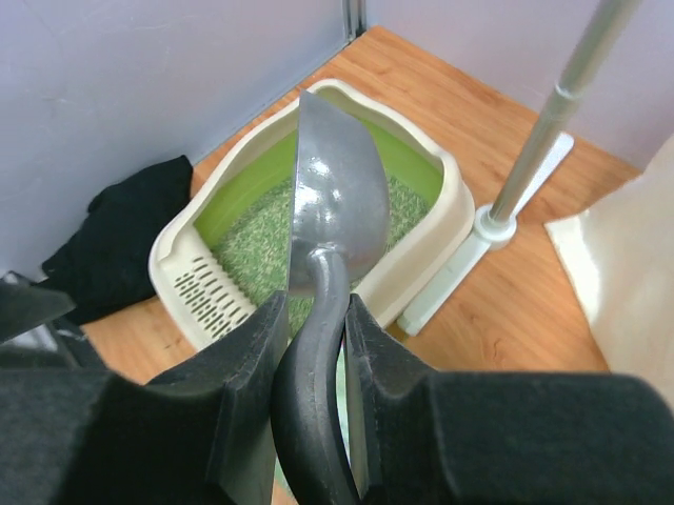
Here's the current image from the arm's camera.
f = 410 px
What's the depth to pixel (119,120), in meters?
~0.578 m.
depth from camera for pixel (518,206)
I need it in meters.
~0.546 m.
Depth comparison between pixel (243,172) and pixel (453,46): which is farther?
Pixel (453,46).
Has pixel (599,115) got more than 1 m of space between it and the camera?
No.
